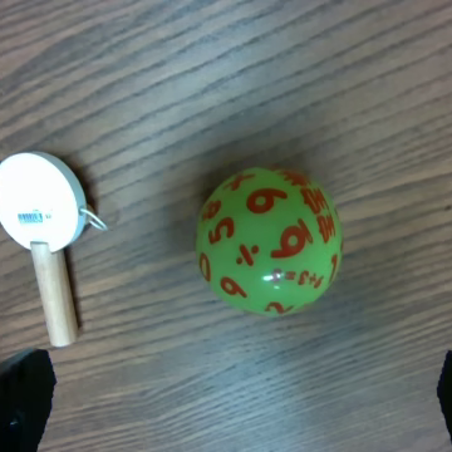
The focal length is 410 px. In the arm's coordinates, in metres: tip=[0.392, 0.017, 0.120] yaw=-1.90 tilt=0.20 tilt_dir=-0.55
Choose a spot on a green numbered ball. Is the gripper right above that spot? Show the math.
Green numbered ball: pixel (270, 226)
Where the gripper would land: (233, 276)
Gap right in the picture ≈ 0.014 m
Gap up in the picture ≈ 0.020 m
Picture right, in the arm's axes = (cos(yaw), sin(yaw)) = (cos(-1.90), sin(-1.90)) = (-0.323, -0.946)
Picture up, in the arm's axes = (-sin(yaw), cos(yaw)) = (0.946, -0.323)
Move = gap right × picture right + gap up × picture up = 0.014 × (-0.323, -0.946) + 0.020 × (0.946, -0.323) = (0.014, -0.020) m
Goal = tip + move = (0.392, 0.017) + (0.014, -0.020) = (0.406, -0.003) m
Length of the move = √(0.014² + (-0.020)²) = 0.024 m
Lined up (within 0.02 m)? 0.024 ≥ 0.02, so no
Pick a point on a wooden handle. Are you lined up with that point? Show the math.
Wooden handle: pixel (49, 261)
Where the gripper would land: (233, 276)
Gap right in the picture ≈ -0.093 m
Gap up in the picture ≈ -0.010 m (measured parallel to the ground, though from here the point appears above the landing spot)
Picture right, in the arm's axes = (cos(yaw), sin(yaw)) = (cos(-1.90), sin(-1.90)) = (-0.323, -0.946)
Picture up, in the arm's axes = (-sin(yaw), cos(yaw)) = (0.946, -0.323)
Move = gap right × picture right + gap up × picture up = -0.093 × (-0.323, -0.946) + (-0.010) × (0.946, -0.323) = (0.021, 0.091) m
Goal = tip + move = (0.392, 0.017) + (0.021, 0.091) = (0.413, 0.108) m
Length of the move = √(0.021² + 0.091²) = 0.093 m
Lined up (within 0.02 m)? 0.093 ≥ 0.02, so no
